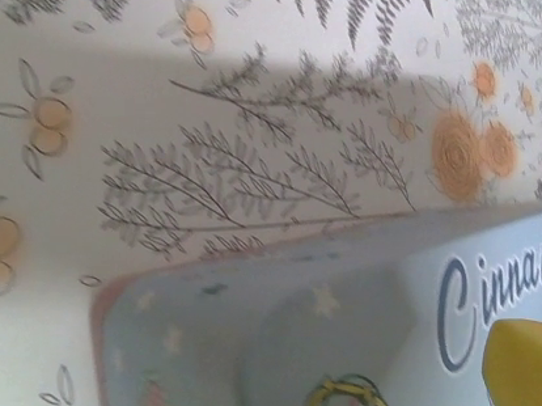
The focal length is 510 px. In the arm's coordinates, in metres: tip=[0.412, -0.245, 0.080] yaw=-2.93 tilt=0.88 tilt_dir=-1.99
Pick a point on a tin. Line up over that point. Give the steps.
Tin: at (322, 328)
Spot straight below the gripper: (231, 345)
Offset right in the picture ≈ 0.009 m
Offset up in the picture ≈ 0.004 m
Picture right, in the arm's axes = (cos(yaw), sin(yaw)) = (cos(-2.93), sin(-2.93)) = (-0.978, -0.210)
Picture up, in the arm's axes = (-sin(yaw), cos(yaw)) = (0.210, -0.978)
Move = offset right × picture right + offset up × picture up = 0.009 × (-0.978, -0.210) + 0.004 × (0.210, -0.978) = (-0.008, -0.006) m
New position = tip + move = (0.412, -0.245) + (-0.008, -0.006) = (0.404, -0.251) m
Length of the move = √((-0.008)² + (-0.006)²) = 0.010 m
Lined up before the move (within 0.02 m)? 0.010 < 0.02, so yes
